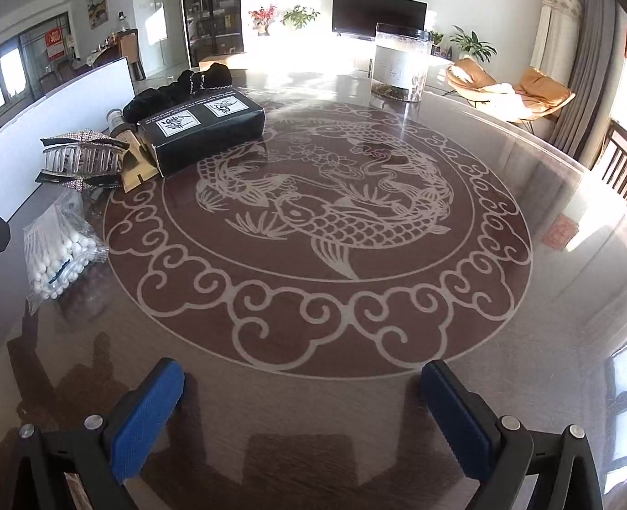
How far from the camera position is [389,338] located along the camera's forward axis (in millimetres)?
124

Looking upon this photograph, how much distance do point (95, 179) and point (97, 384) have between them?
18.1 cm

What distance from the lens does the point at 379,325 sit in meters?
0.128

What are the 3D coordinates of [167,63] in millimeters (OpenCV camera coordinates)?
(-2305, -3212, 3324)

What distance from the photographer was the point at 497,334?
0.124 m

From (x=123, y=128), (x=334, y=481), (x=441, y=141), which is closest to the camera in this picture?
(x=334, y=481)

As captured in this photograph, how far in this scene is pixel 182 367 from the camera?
109mm

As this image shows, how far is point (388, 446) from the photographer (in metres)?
0.091

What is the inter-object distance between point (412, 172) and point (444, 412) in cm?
19.0

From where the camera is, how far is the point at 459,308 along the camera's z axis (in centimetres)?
13.5

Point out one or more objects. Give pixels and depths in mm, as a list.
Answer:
- table (523, 378): 107 mm

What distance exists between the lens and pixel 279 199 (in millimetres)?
187

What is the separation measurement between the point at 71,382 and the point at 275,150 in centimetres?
23.0

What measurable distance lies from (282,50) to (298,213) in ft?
10.081

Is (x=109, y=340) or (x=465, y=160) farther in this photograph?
(x=465, y=160)

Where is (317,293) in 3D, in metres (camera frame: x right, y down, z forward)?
(0.002, 0.019, 0.138)

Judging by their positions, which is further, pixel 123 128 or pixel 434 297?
pixel 123 128

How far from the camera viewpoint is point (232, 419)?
0.316 feet
